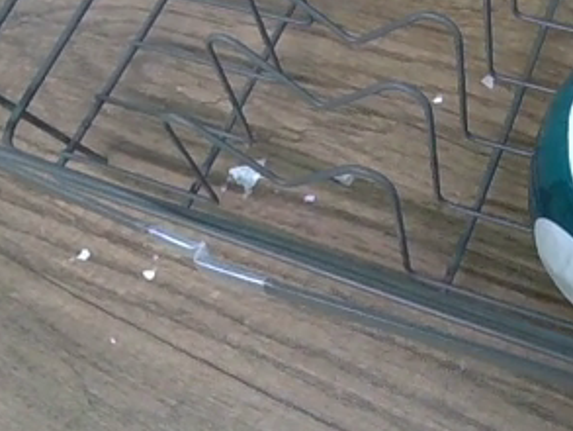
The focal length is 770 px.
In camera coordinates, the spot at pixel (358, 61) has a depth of 34.4 cm.
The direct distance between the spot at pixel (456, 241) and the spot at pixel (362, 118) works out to 7.1 cm.
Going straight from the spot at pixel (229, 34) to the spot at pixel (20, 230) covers 13.0 cm.
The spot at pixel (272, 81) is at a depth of 35.1 cm.
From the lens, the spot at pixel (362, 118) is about 33.2 cm away.
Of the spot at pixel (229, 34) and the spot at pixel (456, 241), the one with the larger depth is the spot at pixel (229, 34).
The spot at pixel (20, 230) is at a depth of 35.7 cm.
